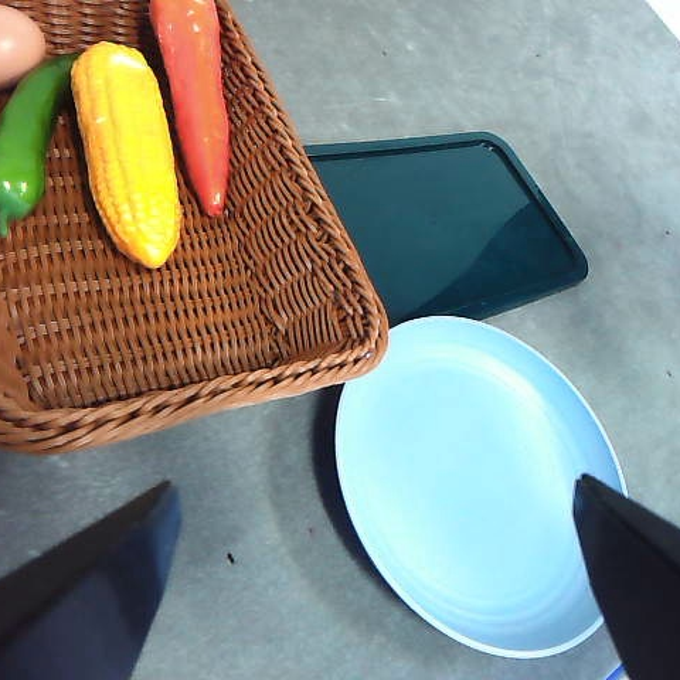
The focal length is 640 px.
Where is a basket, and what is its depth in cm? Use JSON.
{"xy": [200, 305], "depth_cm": 35.7}
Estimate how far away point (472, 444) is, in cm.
40.5
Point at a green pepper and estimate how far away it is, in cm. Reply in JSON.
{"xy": [10, 146], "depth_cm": 31.8}
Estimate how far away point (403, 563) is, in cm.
34.2
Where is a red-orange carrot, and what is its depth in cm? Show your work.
Location: (194, 92)
Opposite edges: (173, 110), (224, 98)
Size in pixels = √((224 - 173)² + (110 - 98)²) = 52 px
Physical size ≈ 3.1 cm
Distance = focal length · physical size / size in pixels = 640 · 3.1 / 52 = 38.2 cm
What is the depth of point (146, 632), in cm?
10.9
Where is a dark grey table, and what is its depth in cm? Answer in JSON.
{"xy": [483, 84], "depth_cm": 64.2}
